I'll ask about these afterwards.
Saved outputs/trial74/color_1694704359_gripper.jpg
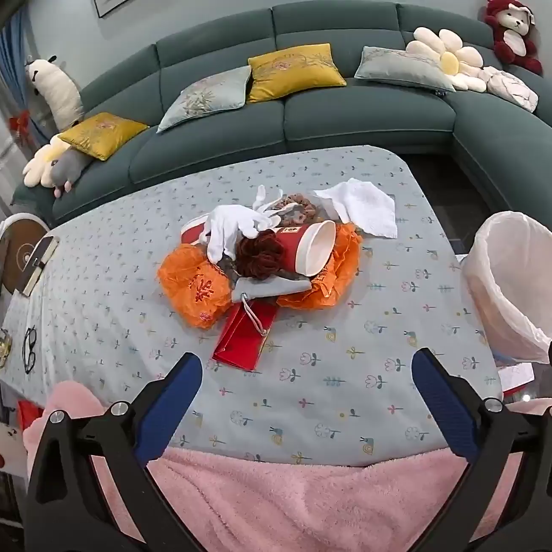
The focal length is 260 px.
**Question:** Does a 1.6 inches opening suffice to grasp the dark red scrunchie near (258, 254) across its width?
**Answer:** No.

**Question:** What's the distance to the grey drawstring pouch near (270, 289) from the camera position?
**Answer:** Roughly 12.4 inches.

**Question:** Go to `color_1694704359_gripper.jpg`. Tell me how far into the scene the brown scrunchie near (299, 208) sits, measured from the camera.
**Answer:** Roughly 17.2 inches.

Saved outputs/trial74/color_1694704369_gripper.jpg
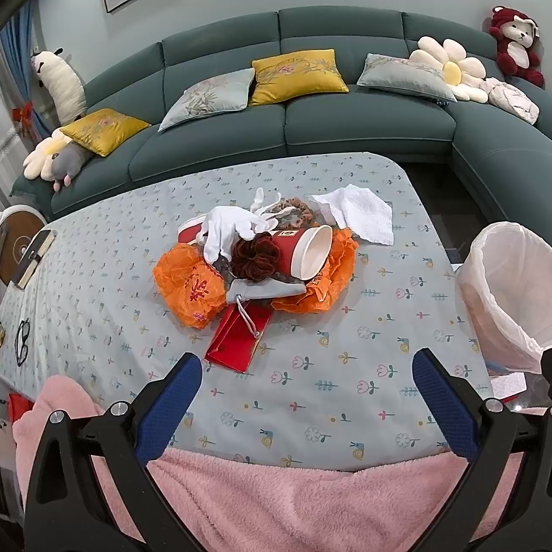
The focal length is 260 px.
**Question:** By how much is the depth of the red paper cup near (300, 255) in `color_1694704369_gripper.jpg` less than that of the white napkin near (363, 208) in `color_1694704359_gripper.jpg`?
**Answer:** 2.9 inches.

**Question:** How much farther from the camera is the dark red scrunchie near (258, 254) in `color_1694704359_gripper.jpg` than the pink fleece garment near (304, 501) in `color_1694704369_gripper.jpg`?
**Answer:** 5.6 inches.

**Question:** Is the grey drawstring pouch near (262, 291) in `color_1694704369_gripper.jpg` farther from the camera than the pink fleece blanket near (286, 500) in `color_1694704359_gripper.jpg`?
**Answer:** Yes.

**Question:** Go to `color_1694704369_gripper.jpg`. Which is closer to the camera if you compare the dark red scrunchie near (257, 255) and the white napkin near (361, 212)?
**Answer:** The dark red scrunchie.

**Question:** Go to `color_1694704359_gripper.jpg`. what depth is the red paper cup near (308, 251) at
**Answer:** Roughly 12.5 inches.

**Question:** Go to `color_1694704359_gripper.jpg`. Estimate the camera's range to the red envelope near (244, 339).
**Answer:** Roughly 12.3 inches.

